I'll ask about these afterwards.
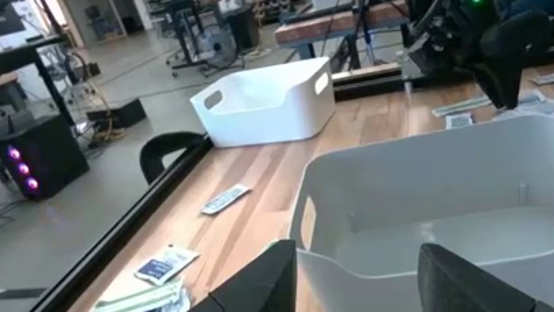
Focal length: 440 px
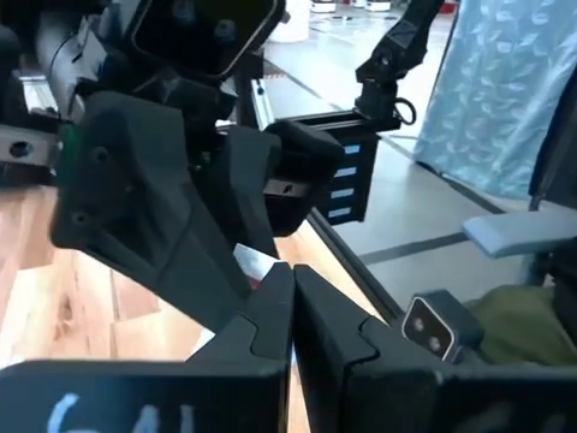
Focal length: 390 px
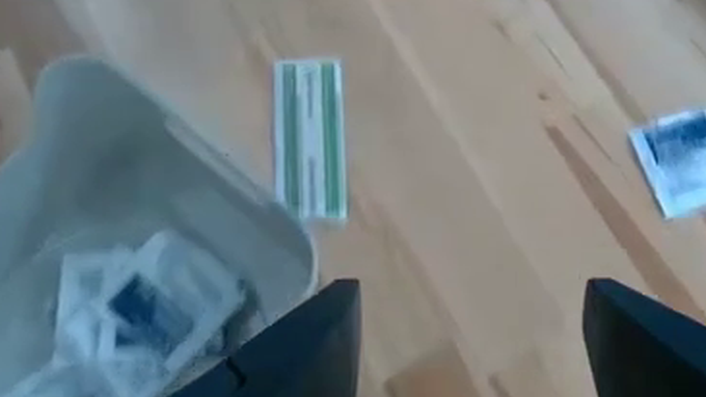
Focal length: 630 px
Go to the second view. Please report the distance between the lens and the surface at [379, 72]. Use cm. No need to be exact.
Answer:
65 centimetres
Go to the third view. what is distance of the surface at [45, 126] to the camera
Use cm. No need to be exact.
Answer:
27 centimetres
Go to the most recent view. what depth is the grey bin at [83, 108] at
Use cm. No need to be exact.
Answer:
27 centimetres
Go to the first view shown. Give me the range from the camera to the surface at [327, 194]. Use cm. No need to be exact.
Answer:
37 centimetres
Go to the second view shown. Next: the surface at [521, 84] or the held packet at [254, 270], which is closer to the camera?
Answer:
the held packet at [254, 270]
